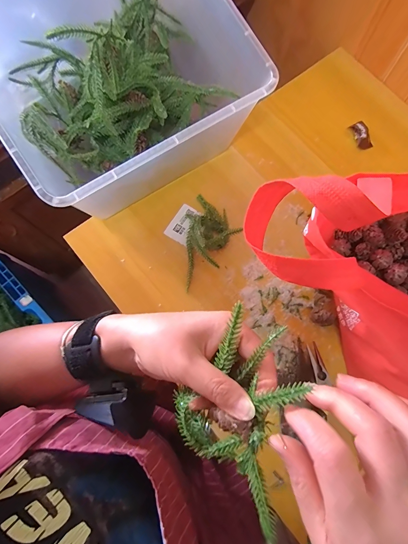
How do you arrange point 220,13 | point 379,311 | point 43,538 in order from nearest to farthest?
point 43,538, point 379,311, point 220,13

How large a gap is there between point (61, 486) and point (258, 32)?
0.859 m

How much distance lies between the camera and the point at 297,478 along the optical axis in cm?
14.8

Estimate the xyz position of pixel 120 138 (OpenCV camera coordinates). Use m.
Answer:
(-0.112, -0.179, 0.392)

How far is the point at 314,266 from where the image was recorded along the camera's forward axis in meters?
0.191

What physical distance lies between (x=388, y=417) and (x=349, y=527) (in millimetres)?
56

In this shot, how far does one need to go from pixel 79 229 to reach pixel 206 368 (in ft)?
1.085

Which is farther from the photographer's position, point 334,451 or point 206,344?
point 206,344

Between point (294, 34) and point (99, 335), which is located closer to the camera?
point (99, 335)

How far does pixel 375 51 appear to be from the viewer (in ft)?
1.618

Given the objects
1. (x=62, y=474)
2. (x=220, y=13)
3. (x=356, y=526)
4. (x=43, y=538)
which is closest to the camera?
(x=356, y=526)

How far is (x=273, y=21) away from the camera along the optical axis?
61.4 cm

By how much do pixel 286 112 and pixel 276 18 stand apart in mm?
280

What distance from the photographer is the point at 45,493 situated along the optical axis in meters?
0.175

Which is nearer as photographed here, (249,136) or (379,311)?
(379,311)

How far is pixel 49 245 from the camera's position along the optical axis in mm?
720

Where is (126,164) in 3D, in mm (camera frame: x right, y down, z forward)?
(-79, -109, 297)

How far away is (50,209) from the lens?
2.132ft

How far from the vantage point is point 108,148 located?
0.398 meters

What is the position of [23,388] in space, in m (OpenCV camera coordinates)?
(-0.172, 0.113, 0.267)

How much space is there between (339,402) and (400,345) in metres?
0.185

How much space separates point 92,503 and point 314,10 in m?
0.782

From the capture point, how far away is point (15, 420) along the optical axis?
0.200m
